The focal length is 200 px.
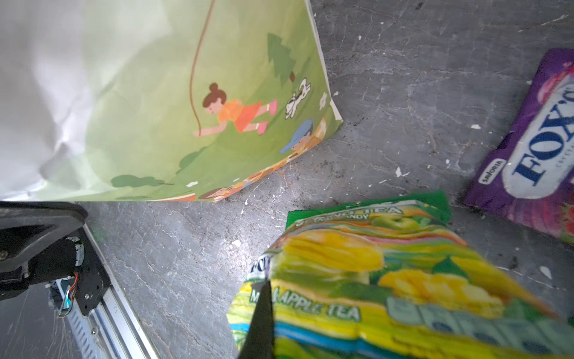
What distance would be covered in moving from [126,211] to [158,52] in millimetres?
374

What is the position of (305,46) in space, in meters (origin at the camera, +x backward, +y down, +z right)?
(-0.109, -0.068, 0.017)

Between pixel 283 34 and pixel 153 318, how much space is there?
37.6cm

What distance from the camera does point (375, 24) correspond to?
238 mm

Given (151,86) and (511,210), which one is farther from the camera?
(511,210)

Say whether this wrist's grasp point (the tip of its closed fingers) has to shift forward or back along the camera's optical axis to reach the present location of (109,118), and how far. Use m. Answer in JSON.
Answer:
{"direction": "back", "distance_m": 0.024}

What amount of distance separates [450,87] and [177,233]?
0.377 m

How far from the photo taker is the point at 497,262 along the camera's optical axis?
0.172m

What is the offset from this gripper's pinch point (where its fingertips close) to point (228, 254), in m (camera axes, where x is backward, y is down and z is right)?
(-0.172, 0.043, -0.059)

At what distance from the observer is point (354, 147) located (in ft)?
0.746

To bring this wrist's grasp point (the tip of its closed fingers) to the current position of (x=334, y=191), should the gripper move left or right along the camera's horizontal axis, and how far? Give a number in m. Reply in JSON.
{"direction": "right", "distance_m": 0.069}

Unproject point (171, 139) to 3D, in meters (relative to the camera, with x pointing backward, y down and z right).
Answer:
(-0.092, -0.017, -0.047)

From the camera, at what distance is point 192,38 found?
0.067 meters

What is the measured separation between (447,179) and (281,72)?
0.630 ft

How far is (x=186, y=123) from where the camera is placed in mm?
90

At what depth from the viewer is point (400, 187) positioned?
20.5cm

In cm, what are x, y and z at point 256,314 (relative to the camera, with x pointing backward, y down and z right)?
(-7.2, 4.6, -0.6)

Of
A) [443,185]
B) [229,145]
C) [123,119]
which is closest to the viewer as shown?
[123,119]

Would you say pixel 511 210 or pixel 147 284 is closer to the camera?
pixel 511 210

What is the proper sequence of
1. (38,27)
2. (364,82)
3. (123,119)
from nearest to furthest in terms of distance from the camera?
(38,27), (123,119), (364,82)

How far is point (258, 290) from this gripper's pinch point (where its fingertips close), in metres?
0.008

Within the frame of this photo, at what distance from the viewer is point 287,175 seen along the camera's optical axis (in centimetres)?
25.2

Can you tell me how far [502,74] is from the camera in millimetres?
188

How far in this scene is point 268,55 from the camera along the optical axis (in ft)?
0.301

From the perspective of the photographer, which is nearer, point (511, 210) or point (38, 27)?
point (38, 27)

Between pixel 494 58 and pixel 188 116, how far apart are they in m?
0.282

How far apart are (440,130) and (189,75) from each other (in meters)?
0.234
